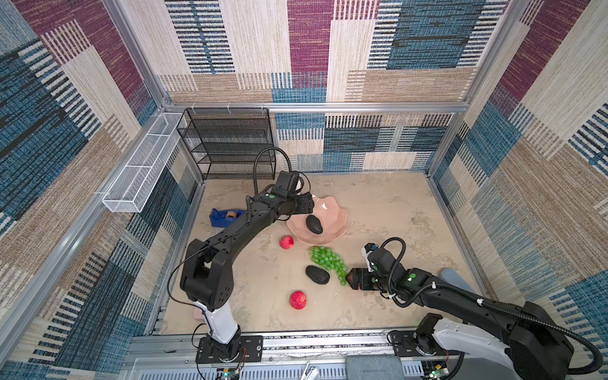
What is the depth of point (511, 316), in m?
0.448
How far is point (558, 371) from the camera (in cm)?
41.2
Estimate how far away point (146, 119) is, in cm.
87.4
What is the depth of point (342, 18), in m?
0.743
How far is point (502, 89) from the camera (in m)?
0.803
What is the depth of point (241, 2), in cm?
70.5
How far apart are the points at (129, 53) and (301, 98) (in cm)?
59.2
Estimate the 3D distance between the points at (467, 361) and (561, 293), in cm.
32.2
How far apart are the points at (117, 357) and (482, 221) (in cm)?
130.4
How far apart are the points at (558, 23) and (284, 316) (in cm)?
113.9
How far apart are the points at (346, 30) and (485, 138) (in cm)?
62.7
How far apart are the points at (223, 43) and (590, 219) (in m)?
1.116
